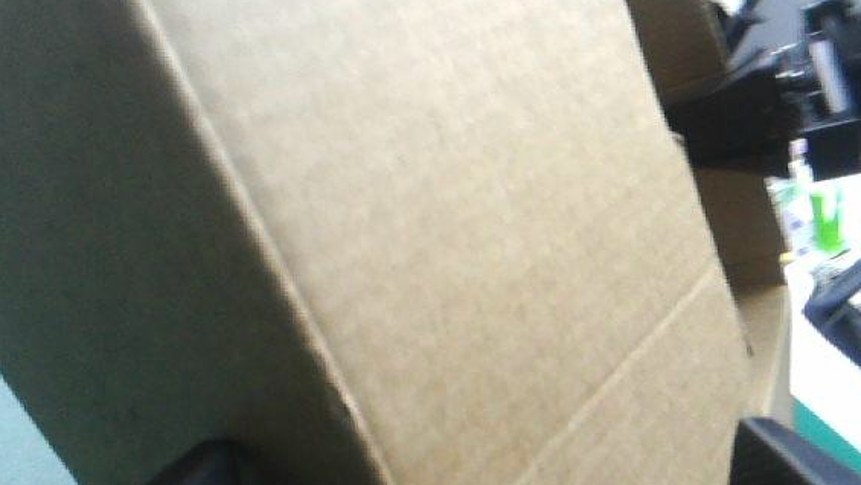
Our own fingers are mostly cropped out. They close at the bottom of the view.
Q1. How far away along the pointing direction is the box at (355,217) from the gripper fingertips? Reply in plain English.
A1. Around 6 mm to go.

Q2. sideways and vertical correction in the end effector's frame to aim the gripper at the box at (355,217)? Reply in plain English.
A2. Shift 19 mm left and 42 mm up.

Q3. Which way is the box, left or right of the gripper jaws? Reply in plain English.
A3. Left, that's it.

